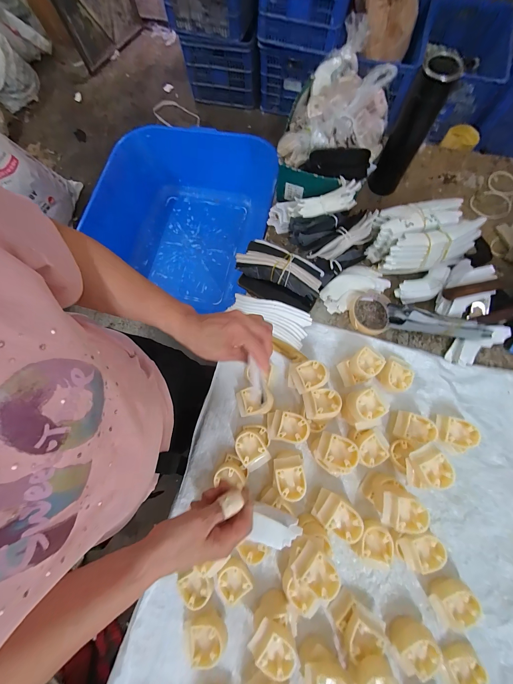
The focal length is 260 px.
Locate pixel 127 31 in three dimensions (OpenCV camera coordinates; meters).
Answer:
(-0.841, -2.028, 1.698)

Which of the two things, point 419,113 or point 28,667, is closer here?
point 28,667

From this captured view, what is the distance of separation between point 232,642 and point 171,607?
108 millimetres

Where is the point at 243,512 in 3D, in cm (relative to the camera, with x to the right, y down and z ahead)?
(-1.5, 19.3, 29.5)

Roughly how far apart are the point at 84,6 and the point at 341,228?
7.416ft

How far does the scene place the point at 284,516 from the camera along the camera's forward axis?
1.272ft

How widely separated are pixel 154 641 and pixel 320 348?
1.809 feet

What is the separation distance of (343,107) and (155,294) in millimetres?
506

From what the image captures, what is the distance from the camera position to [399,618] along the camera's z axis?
0.399 m

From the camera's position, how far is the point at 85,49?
164.4cm

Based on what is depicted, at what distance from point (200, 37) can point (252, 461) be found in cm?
203.1

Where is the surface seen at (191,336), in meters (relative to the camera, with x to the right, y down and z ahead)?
(-0.078, -0.007, 0.315)

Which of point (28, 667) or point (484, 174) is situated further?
point (484, 174)

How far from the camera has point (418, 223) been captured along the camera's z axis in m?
0.507

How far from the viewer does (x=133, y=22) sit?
5.501 feet

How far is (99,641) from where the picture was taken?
959 mm

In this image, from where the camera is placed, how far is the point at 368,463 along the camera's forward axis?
433mm

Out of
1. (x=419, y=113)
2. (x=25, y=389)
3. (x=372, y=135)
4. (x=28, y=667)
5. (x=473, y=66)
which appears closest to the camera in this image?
(x=25, y=389)

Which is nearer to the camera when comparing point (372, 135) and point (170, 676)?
point (170, 676)

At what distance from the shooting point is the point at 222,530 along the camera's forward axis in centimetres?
27.8

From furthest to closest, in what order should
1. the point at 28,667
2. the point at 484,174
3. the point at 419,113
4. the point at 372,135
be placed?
the point at 484,174 > the point at 372,135 > the point at 419,113 > the point at 28,667

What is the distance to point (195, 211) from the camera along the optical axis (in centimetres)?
91.7
